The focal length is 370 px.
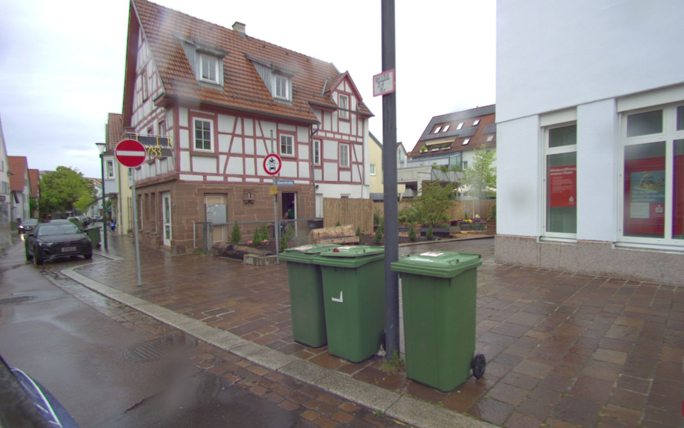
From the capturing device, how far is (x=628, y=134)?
6823mm

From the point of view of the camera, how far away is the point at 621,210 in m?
6.96

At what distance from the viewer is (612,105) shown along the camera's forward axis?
6873 mm

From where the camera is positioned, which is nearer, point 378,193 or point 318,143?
point 318,143

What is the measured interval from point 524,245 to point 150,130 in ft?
50.2

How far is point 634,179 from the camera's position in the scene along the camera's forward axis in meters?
7.02

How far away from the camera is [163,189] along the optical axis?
1470cm

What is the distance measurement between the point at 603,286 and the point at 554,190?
6.97ft

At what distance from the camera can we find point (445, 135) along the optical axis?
48945 mm

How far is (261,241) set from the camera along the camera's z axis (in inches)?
467

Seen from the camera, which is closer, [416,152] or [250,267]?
[250,267]

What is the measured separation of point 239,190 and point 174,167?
264 cm

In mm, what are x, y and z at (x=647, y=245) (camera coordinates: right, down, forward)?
(5368, 540, 6579)

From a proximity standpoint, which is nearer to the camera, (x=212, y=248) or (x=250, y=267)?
(x=250, y=267)

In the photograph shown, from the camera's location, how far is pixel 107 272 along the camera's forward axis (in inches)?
398

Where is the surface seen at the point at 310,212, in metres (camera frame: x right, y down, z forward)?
(-1.53, -0.10, 17.68)

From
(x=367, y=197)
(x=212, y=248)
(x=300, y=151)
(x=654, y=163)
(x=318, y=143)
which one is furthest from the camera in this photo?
(x=367, y=197)

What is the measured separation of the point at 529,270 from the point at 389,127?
6307mm

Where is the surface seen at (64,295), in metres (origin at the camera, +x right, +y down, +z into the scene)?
(-5.50, 1.56, 7.27)

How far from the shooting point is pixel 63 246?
13.4 metres

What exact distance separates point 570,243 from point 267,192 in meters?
11.7

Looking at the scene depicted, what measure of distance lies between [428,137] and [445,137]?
2.84m

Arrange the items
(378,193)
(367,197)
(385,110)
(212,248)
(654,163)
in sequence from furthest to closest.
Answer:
(378,193), (367,197), (212,248), (654,163), (385,110)
